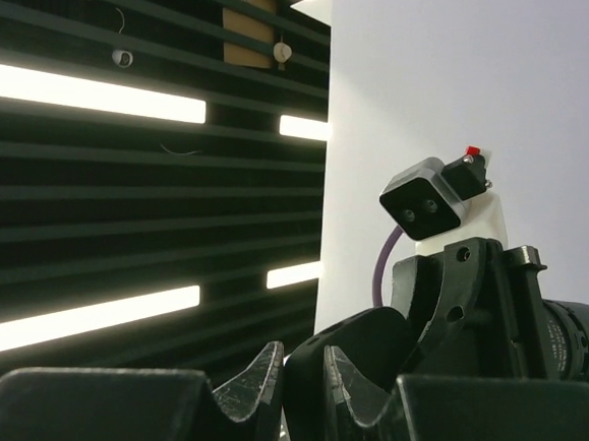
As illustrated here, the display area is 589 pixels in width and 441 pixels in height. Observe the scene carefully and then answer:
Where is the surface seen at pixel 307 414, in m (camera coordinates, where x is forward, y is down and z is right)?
(0.144, 0.070, 0.005)

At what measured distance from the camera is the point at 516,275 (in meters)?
0.204

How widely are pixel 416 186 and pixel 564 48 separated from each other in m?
0.475

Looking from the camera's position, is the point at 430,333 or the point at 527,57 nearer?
the point at 430,333

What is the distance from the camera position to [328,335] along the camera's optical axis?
16.4 centimetres

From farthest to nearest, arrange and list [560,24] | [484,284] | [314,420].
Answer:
[560,24] > [484,284] > [314,420]

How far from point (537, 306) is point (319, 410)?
127 mm

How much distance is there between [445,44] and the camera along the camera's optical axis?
0.610m

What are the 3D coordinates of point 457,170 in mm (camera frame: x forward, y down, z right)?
(211, -27, 87)

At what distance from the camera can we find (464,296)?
0.586 ft

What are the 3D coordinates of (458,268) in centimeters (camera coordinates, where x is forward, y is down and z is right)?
(18.7, 2.3, 7.8)

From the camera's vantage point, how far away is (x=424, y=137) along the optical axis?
25.46 inches

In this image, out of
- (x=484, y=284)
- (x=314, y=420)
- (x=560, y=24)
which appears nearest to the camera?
(x=314, y=420)

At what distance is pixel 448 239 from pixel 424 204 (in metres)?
0.022

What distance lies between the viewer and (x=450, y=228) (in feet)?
0.674

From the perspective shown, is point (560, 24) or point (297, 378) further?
point (560, 24)

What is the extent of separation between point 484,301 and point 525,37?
1.689ft

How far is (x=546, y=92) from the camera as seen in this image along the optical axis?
1.757 ft

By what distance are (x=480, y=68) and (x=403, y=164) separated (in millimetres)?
184

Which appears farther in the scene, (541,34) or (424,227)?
(541,34)

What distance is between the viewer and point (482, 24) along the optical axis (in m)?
0.574

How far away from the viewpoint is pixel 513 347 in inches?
6.93

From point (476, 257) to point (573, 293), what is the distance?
479mm
